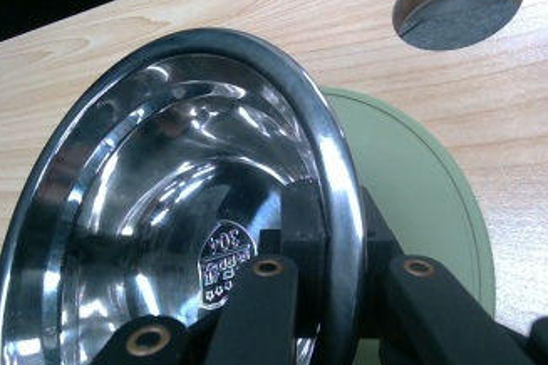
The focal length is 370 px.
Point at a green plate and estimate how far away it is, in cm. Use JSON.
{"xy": [411, 176], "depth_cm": 12.7}
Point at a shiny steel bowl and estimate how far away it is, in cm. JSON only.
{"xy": [86, 260], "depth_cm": 17.3}
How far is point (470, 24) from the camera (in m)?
0.15
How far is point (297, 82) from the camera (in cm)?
9.4
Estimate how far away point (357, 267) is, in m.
0.08
